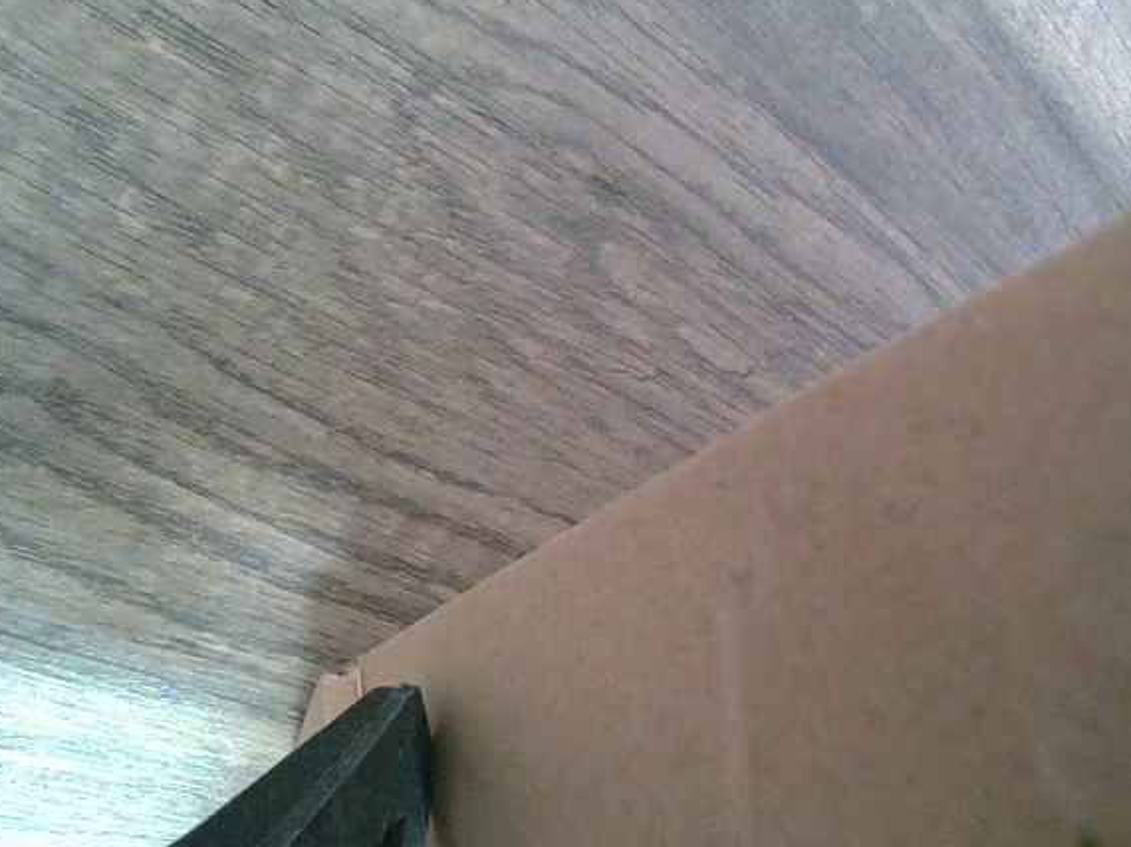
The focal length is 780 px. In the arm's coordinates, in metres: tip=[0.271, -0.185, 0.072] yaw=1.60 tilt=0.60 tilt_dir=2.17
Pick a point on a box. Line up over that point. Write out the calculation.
Box: pixel (919, 637)
Where the gripper would land: (633, 724)
Error right in the image ≈ 0.006 m
Error up in the image ≈ 0.022 m
Image right, in the arm's axes = (cos(yaw), sin(yaw)) = (cos(1.60), sin(1.60)) = (-0.029, 1.000)
Image up, in the arm's axes = (-sin(yaw), cos(yaw)) = (-1.000, -0.029)
Move = error right × image right + error up × image up = 0.006 × (-0.029, 1.000) + 0.022 × (-1.000, -0.029) = (-0.022, 0.005) m
Goal = tip + move = (0.271, -0.185) + (-0.022, 0.005) = (0.249, -0.180) m
Distance to move = √((-0.022)² + 0.005²) = 0.023 m
Lined up to begin with (within 0.02 m)? 0.023 ≥ 0.02, so no
